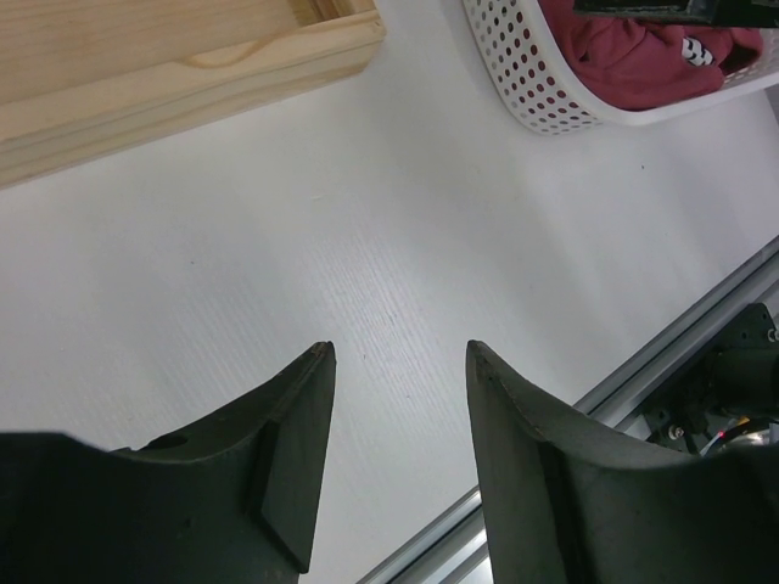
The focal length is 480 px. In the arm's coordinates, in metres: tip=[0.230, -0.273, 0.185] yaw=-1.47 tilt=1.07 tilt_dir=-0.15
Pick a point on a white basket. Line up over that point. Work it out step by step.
White basket: pixel (539, 88)
Spot straight below the gripper: (293, 358)
Gap right in the picture: about 0.154 m
Gap up in the picture: about 0.187 m
Picture right, in the arm's axes = (cos(yaw), sin(yaw)) = (cos(-1.47), sin(-1.47)) = (0.101, -0.995)
Picture up, in the arm's axes = (-sin(yaw), cos(yaw)) = (0.995, 0.101)
Move = gap right * picture right + gap up * picture up = 0.154 * (0.101, -0.995) + 0.187 * (0.995, 0.101) = (0.202, -0.134) m
Target = tip + move = (0.230, -0.273) + (0.202, -0.134) = (0.432, -0.407) m
Length of the move = sqrt(0.202^2 + (-0.134)^2) = 0.242 m
Lined up already (within 0.02 m)? 0.242 >= 0.02, so no
